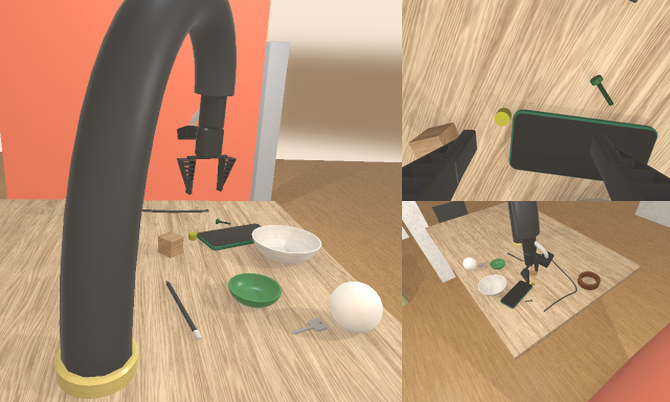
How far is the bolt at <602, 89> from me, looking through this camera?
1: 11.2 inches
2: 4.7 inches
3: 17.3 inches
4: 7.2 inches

4

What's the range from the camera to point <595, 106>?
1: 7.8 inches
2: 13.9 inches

1

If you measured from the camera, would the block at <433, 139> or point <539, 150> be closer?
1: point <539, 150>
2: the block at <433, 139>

2

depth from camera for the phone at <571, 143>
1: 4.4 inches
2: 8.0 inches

2

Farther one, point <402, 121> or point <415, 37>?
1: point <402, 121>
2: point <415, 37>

1

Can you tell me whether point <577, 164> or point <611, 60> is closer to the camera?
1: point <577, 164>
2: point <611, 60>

2

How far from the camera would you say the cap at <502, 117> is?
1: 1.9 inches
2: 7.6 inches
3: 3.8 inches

2

